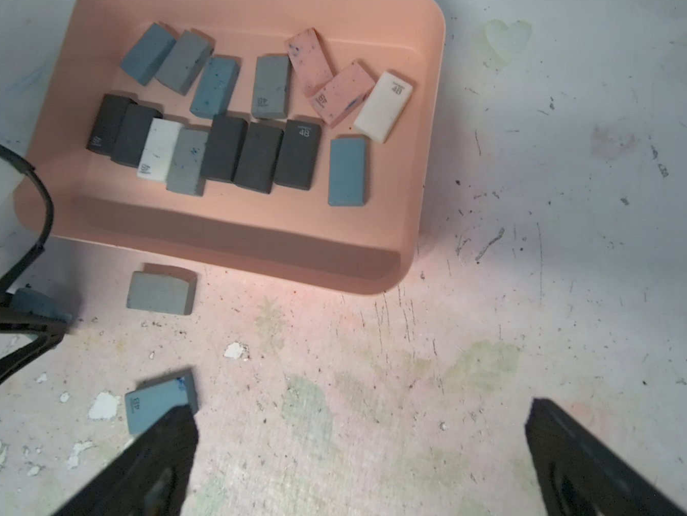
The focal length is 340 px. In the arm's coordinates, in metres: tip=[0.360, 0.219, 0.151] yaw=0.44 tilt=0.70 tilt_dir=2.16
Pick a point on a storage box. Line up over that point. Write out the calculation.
Storage box: at (425, 125)
Spot straight below the gripper: (379, 350)
Gap right in the image: about 0.035 m
Gap up in the image: about 0.138 m
Image right, in the arm's axes = (cos(yaw), sin(yaw)) = (cos(0.44), sin(0.44)) = (0.905, 0.426)
Image up, in the arm's axes = (-sin(yaw), cos(yaw)) = (-0.426, 0.905)
Move = gap right * image right + gap up * image up = 0.035 * (0.905, 0.426) + 0.138 * (-0.426, 0.905) = (-0.027, 0.140) m
Target = tip + move = (0.360, 0.219) + (-0.027, 0.140) = (0.333, 0.359) m
Length of the move = sqrt((-0.027)^2 + 0.140^2) = 0.143 m
Lined up already (within 0.02 m)? 0.143 >= 0.02, so no
